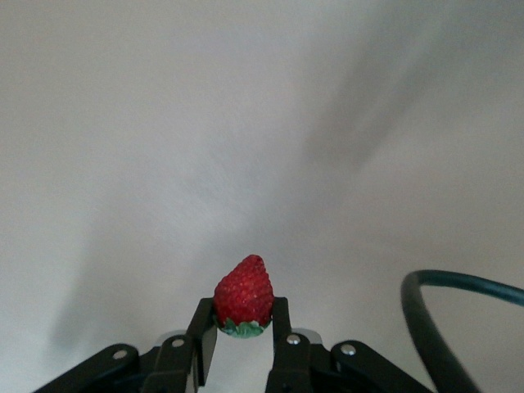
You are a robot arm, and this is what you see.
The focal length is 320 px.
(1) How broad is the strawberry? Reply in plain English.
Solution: I'd put it at 0.027 m.
